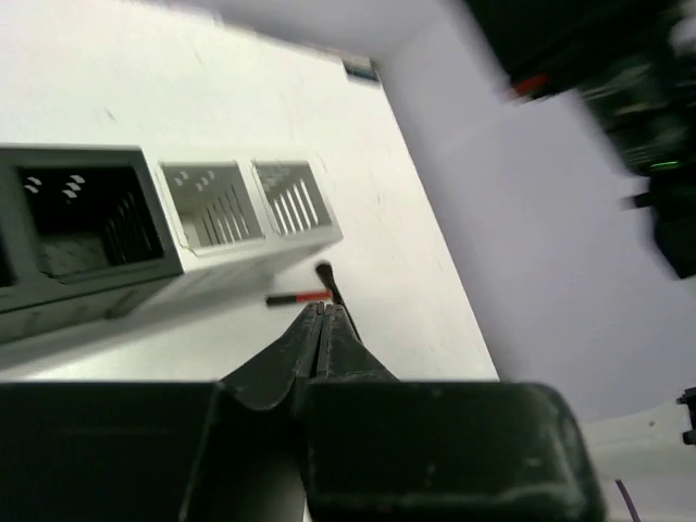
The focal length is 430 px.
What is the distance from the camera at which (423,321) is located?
0.733m

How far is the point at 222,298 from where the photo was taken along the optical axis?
48.5 cm

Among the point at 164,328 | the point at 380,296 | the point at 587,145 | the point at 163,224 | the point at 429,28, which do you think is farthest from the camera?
the point at 429,28

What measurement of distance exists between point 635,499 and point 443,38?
915 millimetres

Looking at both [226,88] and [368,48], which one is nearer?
[226,88]

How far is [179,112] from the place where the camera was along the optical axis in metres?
0.526

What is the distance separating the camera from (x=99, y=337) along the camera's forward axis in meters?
0.386

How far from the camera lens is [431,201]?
91.5cm

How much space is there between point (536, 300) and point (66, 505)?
89.6 centimetres

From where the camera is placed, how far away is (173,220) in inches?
12.97

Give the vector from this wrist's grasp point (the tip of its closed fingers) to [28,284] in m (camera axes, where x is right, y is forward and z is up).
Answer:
(-0.180, 0.102, 0.005)

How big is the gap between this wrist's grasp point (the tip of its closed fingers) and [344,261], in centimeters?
49.5

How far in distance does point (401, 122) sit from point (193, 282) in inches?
27.98

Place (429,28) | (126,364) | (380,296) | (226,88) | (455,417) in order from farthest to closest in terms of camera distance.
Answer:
(429,28)
(380,296)
(226,88)
(126,364)
(455,417)

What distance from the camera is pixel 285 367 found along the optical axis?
0.290ft

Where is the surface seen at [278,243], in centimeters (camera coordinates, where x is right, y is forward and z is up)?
(-5.6, 39.4, 2.0)

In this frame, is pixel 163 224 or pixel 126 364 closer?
pixel 163 224

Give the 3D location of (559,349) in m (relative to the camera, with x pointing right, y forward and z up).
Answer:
(0.424, 0.817, -0.163)

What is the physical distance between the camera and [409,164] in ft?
2.879

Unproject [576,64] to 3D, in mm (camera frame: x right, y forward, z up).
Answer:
(134, 238, 113)

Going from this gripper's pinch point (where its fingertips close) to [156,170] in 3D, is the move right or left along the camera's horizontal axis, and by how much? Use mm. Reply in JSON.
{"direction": "left", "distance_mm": 139}

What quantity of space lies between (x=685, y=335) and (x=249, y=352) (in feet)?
2.293

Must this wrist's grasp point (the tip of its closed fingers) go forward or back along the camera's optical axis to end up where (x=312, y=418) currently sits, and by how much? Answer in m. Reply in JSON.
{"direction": "back", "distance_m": 0.112}

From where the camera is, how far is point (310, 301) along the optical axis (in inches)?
22.45

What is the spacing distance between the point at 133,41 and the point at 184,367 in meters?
0.394

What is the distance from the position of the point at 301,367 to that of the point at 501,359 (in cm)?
89.2

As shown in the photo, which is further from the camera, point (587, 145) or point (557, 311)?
point (557, 311)
